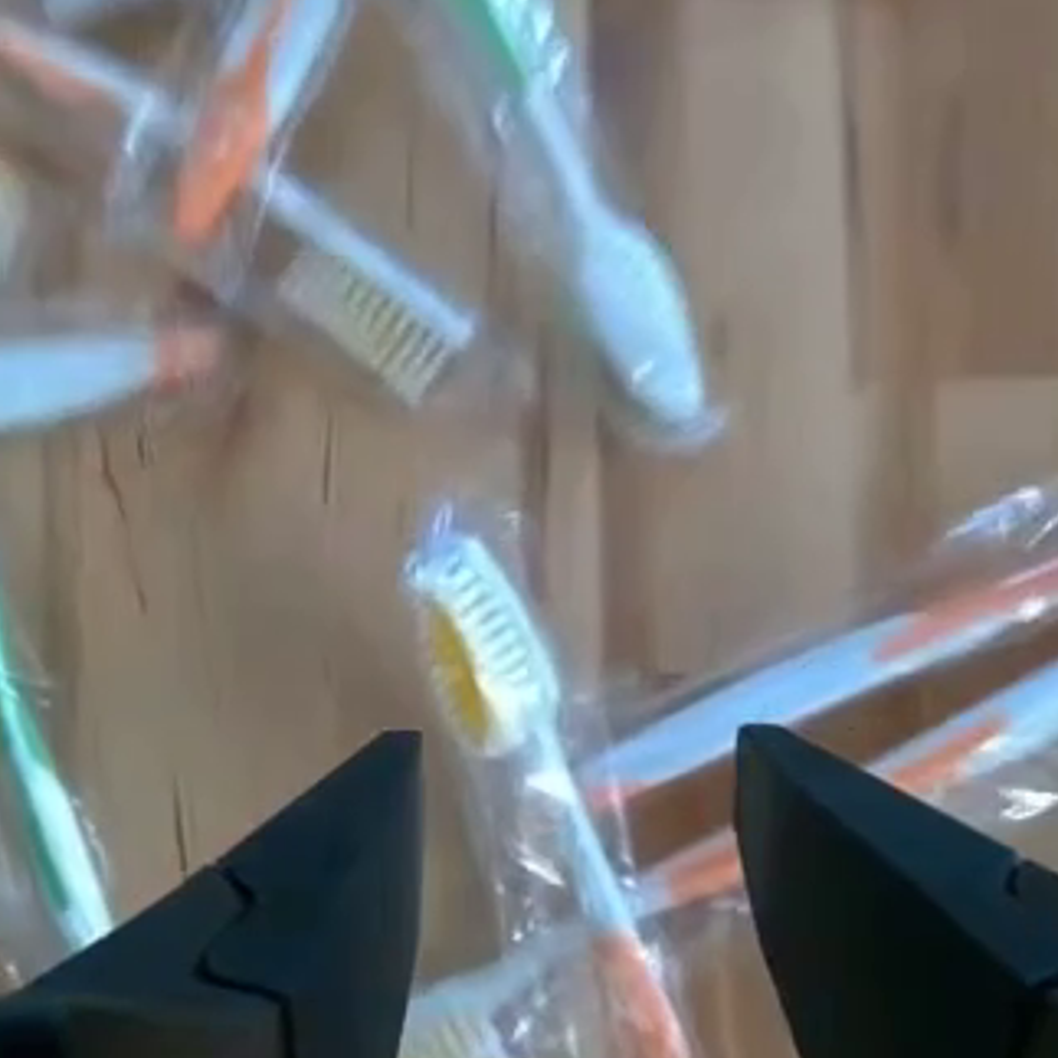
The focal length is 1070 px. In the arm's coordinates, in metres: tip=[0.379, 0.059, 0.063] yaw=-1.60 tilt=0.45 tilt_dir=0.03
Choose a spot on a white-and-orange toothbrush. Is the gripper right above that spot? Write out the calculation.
White-and-orange toothbrush: pixel (486, 646)
Where the gripper would land: (571, 733)
Gap right in the picture ~ -0.013 m
Gap up in the picture ~ 0.013 m
Picture right, in the arm's axes = (cos(yaw), sin(yaw)) = (cos(-1.60), sin(-1.60)) = (-0.029, -1.000)
Picture up, in the arm's axes = (-sin(yaw), cos(yaw)) = (1.000, -0.029)
Move = gap right * picture right + gap up * picture up = -0.013 * (-0.029, -1.000) + 0.013 * (1.000, -0.029) = (0.013, 0.013) m
Goal = tip + move = (0.379, 0.059) + (0.013, 0.013) = (0.392, 0.072) m
Length of the move = sqrt(0.013**2 + 0.013**2) = 0.018 m
Lined up (within 0.02 m)? 0.018 < 0.02, so yes
